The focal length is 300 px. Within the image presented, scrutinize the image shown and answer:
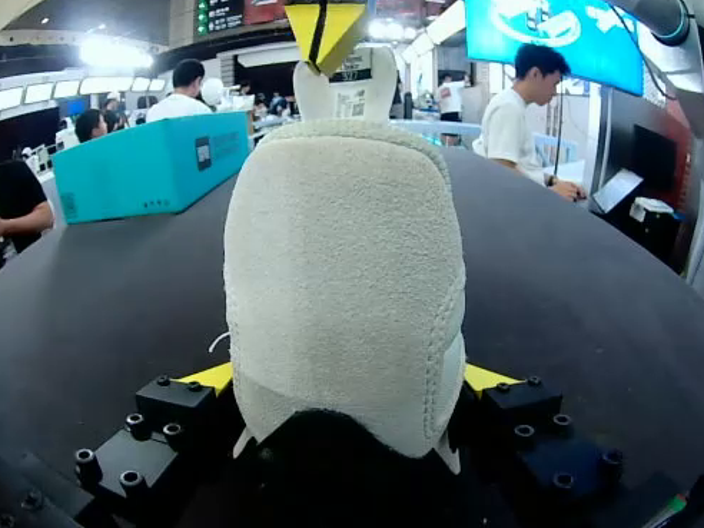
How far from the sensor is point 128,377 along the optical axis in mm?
134

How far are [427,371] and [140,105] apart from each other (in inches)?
272.09

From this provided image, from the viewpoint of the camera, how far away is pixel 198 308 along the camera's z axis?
0.20 metres

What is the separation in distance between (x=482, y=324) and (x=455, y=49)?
610.4cm

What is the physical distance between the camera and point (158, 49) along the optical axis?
4.38 m

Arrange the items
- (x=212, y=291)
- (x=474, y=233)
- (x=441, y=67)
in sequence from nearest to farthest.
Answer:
(x=212, y=291) < (x=474, y=233) < (x=441, y=67)

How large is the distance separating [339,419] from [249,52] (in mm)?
7034

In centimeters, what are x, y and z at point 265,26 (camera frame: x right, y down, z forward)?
(-182.9, -495.7, 471.8)

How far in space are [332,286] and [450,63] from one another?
6.08 m

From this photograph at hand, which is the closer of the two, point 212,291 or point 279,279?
point 279,279

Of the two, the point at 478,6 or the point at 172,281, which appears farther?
the point at 478,6

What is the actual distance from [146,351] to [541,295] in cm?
28.5

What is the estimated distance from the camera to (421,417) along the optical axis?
67 mm

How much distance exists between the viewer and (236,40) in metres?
4.83

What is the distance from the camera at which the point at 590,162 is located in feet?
4.53

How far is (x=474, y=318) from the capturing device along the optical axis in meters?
0.19

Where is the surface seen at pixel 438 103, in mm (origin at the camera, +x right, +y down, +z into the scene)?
(1430, -2613, 4326)

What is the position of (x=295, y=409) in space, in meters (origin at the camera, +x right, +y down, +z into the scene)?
(-0.014, 0.036, 0.067)

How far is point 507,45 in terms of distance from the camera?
106.0 centimetres

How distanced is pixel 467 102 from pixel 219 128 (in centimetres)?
485.7

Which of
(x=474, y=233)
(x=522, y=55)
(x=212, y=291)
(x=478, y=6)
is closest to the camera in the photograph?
(x=212, y=291)

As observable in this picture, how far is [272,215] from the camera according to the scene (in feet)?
0.21

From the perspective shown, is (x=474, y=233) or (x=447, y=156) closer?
(x=474, y=233)
